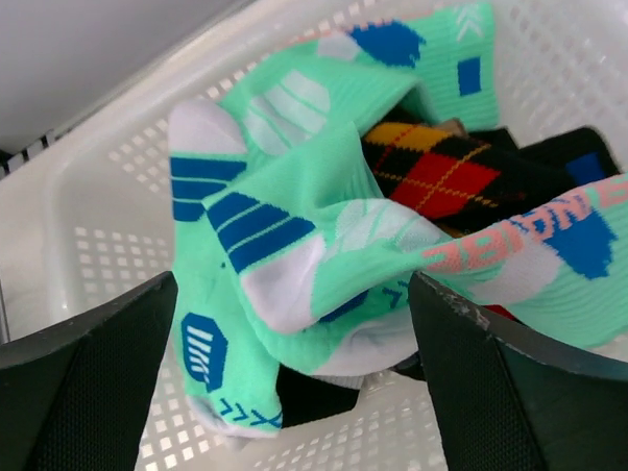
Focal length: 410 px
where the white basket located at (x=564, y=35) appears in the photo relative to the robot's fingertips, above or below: Above
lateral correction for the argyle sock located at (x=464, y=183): Right
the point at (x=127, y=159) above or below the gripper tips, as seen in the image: Above
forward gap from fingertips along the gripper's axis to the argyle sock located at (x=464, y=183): 5.6 centimeters
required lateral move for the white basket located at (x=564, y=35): Right
